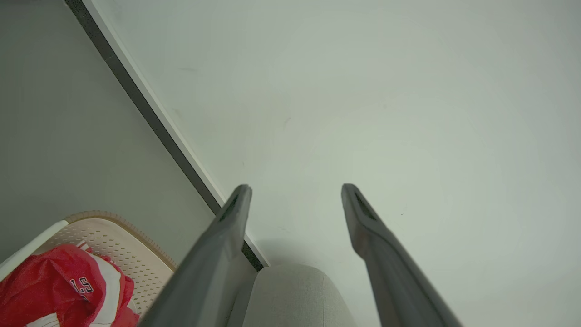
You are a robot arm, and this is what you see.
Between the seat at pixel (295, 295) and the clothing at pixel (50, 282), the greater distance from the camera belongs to the seat.
